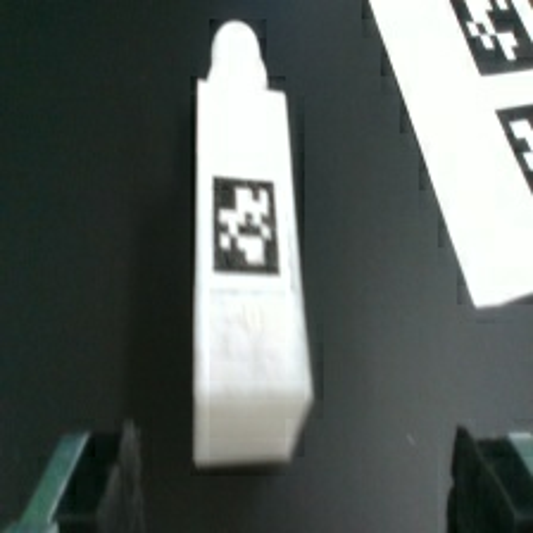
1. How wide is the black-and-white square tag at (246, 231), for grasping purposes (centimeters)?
Roughly 1.8 centimeters.
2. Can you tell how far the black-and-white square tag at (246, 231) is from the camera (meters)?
About 0.111 meters from the camera.
